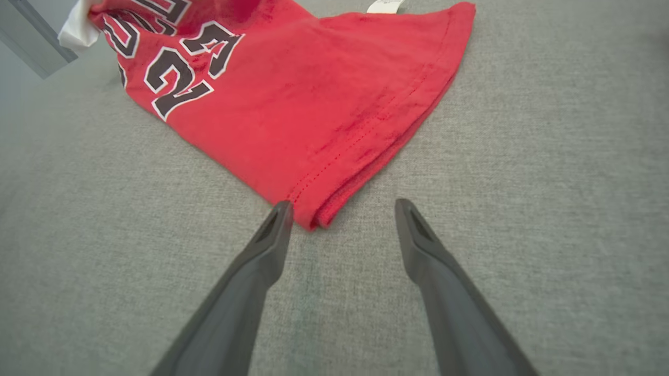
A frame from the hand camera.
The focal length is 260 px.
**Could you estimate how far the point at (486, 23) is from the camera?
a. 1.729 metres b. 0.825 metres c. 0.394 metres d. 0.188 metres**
d

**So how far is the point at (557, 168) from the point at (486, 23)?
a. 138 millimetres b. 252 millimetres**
a

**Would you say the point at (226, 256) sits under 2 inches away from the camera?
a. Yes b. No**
b

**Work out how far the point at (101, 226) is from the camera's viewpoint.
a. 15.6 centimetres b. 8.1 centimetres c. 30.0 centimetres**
a

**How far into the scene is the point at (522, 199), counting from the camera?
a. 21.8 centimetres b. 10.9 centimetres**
b

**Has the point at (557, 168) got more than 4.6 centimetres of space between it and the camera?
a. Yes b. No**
a

